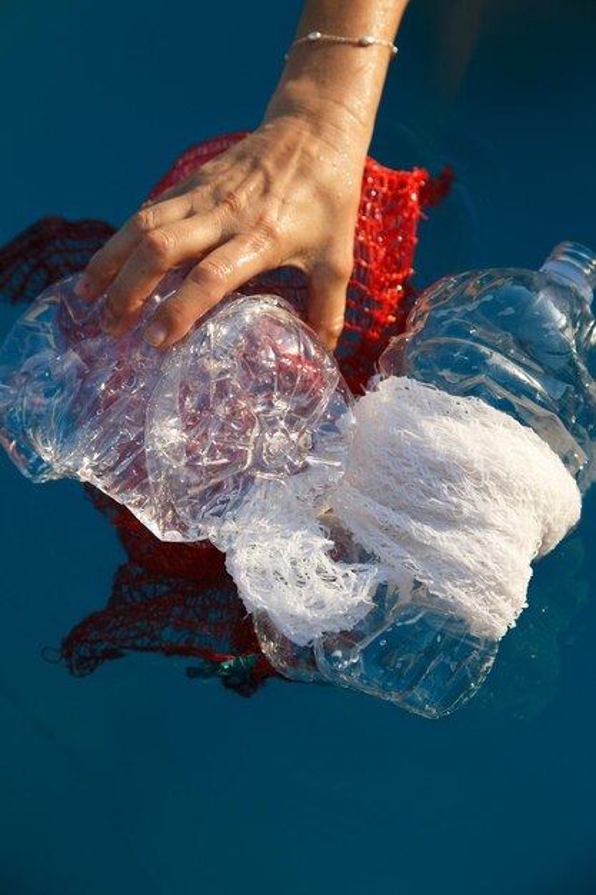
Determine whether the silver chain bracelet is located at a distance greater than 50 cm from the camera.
yep

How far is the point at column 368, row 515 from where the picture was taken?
76 cm

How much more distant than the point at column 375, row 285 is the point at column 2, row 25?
26 cm

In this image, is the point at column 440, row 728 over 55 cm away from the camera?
yep

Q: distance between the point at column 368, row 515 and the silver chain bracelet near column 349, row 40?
29 cm

